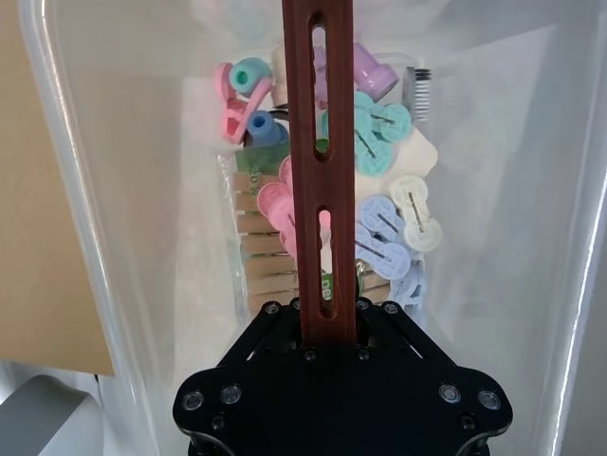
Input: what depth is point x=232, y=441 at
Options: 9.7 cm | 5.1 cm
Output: 9.7 cm
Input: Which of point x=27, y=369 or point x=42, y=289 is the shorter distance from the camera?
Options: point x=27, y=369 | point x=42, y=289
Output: point x=42, y=289
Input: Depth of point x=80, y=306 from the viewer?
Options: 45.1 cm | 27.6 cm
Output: 45.1 cm
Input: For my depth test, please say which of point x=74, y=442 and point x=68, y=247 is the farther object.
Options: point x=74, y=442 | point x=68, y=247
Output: point x=74, y=442
